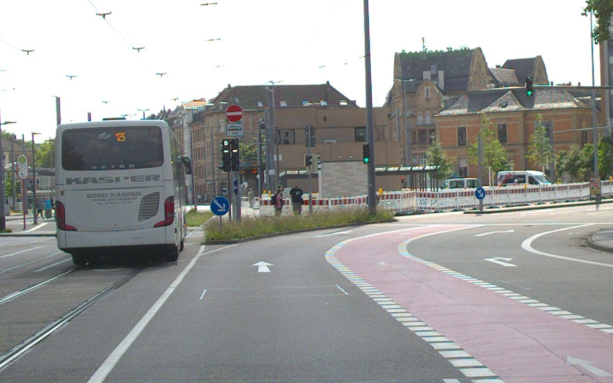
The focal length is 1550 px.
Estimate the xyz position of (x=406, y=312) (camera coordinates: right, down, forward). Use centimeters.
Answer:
(125, 149, 1927)

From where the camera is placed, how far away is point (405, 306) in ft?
65.7

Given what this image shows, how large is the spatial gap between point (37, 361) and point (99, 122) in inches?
764

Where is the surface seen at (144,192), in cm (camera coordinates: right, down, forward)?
(-347, 3, 3346)

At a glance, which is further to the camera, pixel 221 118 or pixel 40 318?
pixel 221 118

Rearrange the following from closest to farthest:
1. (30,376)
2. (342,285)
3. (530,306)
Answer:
(30,376)
(530,306)
(342,285)

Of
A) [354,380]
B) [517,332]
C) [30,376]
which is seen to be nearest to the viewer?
[354,380]

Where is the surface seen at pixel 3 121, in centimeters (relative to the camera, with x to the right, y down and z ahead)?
(-1326, -303, 6844)

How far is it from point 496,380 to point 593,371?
85 centimetres

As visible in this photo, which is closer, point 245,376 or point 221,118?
point 245,376

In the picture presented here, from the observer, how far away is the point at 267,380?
12.6 metres

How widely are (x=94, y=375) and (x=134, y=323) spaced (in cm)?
540

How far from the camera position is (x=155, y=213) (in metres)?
33.5

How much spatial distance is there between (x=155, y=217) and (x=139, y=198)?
1.75 ft

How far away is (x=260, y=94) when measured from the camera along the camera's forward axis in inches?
2037

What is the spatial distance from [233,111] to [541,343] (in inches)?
1473

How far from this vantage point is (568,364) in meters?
12.9

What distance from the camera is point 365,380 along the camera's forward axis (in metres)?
12.4

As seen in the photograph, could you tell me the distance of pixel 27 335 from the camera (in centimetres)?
1729

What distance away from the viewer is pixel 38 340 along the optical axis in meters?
16.7

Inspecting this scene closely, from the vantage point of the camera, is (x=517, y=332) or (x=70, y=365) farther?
(x=517, y=332)

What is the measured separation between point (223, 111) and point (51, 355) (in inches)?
1439

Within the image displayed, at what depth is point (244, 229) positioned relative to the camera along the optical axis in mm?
47391
